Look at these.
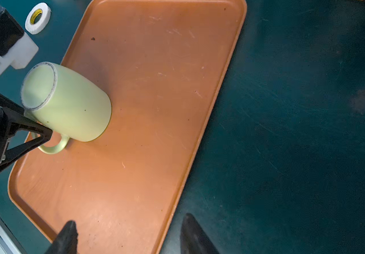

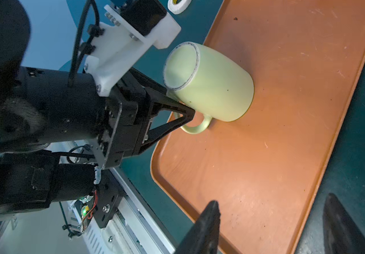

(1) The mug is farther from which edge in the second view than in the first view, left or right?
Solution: Left
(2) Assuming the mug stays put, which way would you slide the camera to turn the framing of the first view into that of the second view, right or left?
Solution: Left
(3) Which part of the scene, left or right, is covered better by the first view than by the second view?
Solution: Right
